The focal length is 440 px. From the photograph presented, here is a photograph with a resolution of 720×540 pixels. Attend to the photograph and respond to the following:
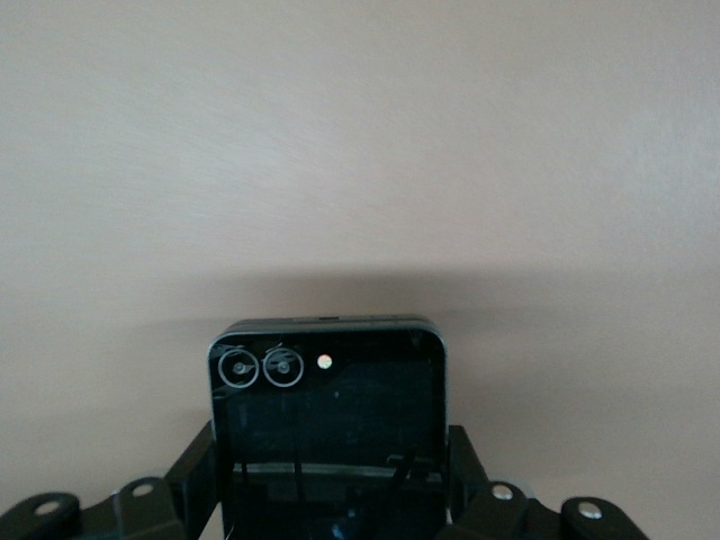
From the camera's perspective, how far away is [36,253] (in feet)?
0.59

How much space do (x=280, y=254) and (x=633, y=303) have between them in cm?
16.4

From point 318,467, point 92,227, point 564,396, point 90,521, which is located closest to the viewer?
point 90,521

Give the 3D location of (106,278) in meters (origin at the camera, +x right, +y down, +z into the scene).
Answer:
(-0.110, 0.001, 0.185)

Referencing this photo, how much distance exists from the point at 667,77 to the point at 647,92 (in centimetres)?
1.1

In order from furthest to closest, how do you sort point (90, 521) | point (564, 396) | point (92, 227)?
point (564, 396), point (92, 227), point (90, 521)

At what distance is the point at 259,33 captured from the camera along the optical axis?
0.574 ft

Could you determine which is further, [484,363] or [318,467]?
[484,363]

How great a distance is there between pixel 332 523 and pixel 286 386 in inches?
1.80

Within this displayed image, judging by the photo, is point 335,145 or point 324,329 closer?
point 324,329

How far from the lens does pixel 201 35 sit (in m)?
0.17

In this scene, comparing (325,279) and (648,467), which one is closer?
(325,279)

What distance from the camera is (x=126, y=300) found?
18.7 centimetres

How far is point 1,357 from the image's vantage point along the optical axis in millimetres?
184

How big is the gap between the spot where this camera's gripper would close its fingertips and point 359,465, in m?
0.03

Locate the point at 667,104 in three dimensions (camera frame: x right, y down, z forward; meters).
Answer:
(0.135, -0.076, 0.192)

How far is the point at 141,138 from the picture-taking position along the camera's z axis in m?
0.18

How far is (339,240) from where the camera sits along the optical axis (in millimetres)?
187

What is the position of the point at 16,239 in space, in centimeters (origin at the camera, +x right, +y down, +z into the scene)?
(-14.4, -1.5, 17.9)

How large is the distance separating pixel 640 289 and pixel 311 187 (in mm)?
158

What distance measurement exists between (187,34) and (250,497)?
0.18 metres

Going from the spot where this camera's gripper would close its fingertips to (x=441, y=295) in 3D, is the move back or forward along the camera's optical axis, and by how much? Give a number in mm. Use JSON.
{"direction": "forward", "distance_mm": 29}

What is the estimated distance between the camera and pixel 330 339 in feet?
0.43

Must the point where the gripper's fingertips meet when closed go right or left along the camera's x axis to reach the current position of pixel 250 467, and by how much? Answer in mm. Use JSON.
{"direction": "left", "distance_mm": 25}

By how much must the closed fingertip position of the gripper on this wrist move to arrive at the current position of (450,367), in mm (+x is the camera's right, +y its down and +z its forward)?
(49, -21, 32)

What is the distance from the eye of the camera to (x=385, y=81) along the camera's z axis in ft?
0.59

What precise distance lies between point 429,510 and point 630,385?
0.429ft
